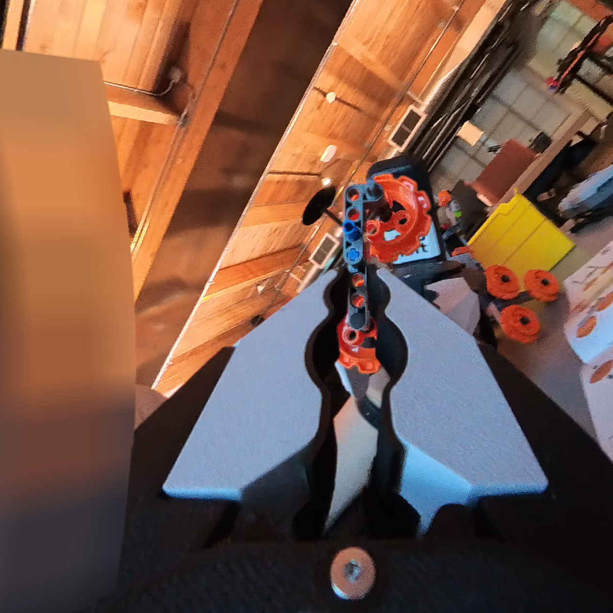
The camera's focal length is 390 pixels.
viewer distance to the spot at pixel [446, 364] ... 8.5 centimeters
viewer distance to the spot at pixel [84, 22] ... 259.7 centimeters
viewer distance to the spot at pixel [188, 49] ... 317.5 centimeters
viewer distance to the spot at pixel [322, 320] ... 10.4 centimeters
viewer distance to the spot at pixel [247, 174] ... 336.7 centimeters
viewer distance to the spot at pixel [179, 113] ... 337.9 centimeters
